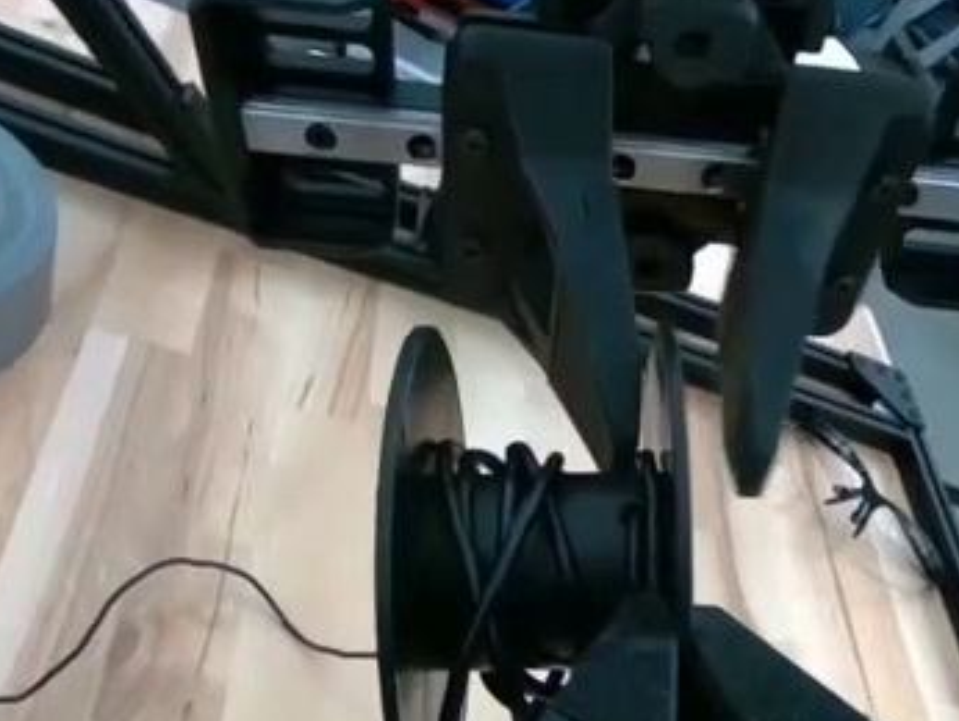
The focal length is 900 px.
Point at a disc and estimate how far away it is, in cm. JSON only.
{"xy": [428, 353], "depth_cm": 12.1}
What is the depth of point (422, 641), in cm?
10.6
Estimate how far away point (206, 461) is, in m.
0.397
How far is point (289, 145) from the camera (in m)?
0.181
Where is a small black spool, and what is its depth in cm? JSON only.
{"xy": [519, 544], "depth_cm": 11.0}
